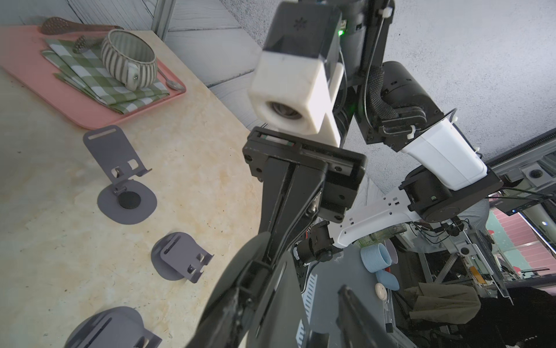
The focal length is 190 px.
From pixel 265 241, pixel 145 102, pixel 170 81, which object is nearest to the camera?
pixel 265 241

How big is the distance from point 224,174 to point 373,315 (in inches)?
27.13

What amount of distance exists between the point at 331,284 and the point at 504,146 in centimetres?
62.8

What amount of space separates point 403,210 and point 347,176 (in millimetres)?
299

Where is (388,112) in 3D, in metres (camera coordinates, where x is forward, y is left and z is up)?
(0.194, -0.103, 0.067)

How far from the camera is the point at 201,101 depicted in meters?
0.623

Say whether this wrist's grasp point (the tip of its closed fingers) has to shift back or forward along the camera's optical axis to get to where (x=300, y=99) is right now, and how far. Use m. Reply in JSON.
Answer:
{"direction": "back", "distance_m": 0.027}

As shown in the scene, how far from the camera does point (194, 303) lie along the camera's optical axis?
1.184 ft

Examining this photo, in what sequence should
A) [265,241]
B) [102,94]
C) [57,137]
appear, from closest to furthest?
[265,241], [57,137], [102,94]

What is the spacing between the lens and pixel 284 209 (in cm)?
13.0

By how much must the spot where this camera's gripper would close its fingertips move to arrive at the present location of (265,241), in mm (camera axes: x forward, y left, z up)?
(20, 12, 19)

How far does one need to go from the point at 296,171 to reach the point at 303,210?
0.087 ft

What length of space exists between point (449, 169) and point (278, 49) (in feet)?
1.057

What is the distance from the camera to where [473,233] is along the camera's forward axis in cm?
54.3

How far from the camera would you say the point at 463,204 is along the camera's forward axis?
0.326 meters

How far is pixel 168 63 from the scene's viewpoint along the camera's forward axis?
60.3 centimetres

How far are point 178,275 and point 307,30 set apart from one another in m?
0.415

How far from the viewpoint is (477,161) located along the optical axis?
280 mm

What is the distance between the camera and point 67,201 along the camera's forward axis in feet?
1.017

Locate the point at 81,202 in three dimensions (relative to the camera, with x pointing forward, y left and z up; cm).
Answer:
(32.0, 33.5, -2.8)

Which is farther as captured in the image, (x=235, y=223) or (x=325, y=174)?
(x=235, y=223)

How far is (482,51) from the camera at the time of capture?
46.4cm

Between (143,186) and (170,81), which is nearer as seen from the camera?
(143,186)

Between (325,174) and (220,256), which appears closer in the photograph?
(325,174)

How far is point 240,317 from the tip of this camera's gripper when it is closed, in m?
0.022

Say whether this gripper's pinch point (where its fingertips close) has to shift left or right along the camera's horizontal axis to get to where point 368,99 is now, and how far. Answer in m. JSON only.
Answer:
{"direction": "right", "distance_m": 0.082}

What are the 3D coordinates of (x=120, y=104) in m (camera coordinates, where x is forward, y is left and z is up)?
(0.423, 0.358, 0.164)
